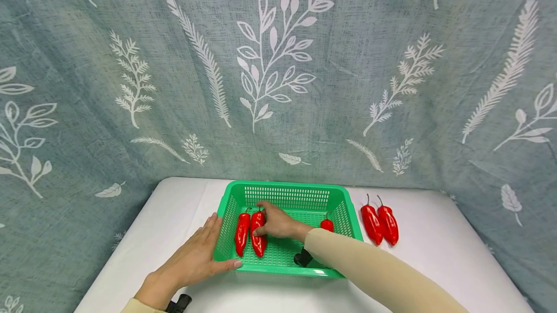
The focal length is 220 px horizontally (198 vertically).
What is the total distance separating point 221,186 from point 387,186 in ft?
1.90

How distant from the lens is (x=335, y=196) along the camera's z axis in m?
0.62

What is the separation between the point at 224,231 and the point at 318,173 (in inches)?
13.56

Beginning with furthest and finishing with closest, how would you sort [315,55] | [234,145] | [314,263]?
1. [234,145]
2. [314,263]
3. [315,55]

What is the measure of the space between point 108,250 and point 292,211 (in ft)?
1.71

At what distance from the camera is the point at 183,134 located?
2.040 ft

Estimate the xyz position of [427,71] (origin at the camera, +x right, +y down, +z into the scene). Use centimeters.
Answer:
(31.9, -19.4, 44.2)

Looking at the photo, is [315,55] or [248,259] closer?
[315,55]

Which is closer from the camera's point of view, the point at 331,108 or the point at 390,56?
the point at 390,56

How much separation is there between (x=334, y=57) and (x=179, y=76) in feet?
1.11

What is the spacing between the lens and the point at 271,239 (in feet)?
1.98

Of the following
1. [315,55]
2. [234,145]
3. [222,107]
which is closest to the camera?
[315,55]

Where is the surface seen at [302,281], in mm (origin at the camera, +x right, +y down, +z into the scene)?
(72, 333, 512)

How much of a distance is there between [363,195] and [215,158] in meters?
0.52

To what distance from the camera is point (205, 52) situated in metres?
0.43

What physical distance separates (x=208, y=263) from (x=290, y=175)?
38.4cm

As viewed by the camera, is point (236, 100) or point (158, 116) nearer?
point (236, 100)

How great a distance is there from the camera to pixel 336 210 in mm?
622

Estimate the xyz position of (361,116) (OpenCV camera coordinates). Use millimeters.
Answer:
(212, -104, 508)

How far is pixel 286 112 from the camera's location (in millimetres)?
541

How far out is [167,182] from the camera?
2.561 ft

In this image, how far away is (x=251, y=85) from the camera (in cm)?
47.7

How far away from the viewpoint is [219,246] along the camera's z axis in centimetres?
50.6
